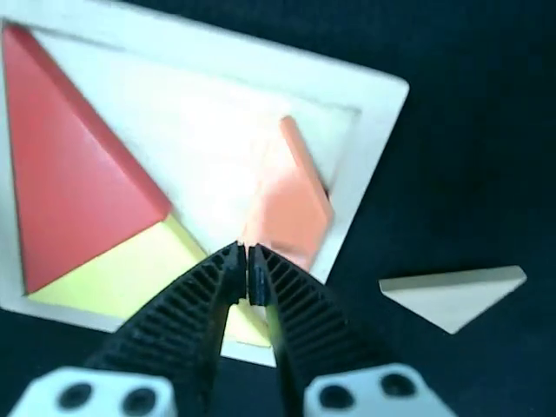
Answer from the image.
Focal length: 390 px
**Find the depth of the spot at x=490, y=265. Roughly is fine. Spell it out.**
one hundred forty-eight millimetres

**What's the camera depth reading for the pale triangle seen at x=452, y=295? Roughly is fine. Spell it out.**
one hundred fifty-one millimetres

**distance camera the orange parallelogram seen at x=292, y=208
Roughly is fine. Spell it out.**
one hundred thirty-four millimetres

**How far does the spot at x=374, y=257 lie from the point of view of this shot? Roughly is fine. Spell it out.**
one hundred forty-nine millimetres

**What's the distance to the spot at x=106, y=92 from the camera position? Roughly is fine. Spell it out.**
one hundred twenty-three millimetres

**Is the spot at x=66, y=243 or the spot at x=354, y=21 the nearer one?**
the spot at x=354, y=21

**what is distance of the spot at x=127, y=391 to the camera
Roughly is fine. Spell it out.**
seventy-four millimetres

